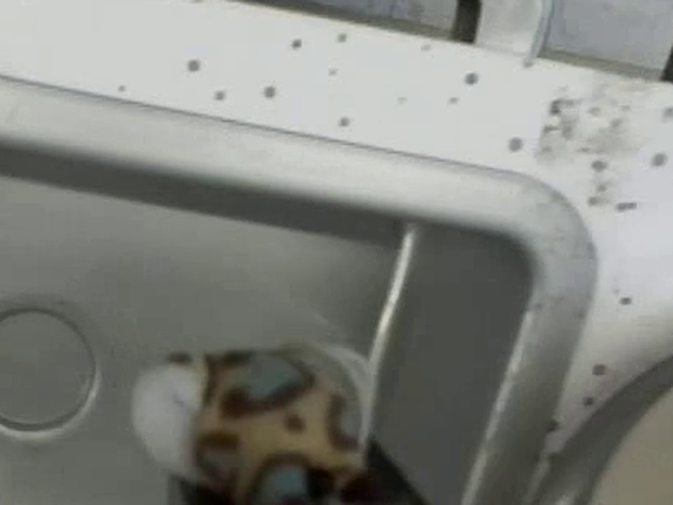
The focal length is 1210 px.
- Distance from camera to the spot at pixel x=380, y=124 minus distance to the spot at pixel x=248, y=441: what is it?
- 145 mm
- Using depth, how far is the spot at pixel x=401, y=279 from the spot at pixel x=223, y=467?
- 226 mm
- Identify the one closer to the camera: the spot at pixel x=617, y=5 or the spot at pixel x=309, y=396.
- the spot at pixel x=309, y=396
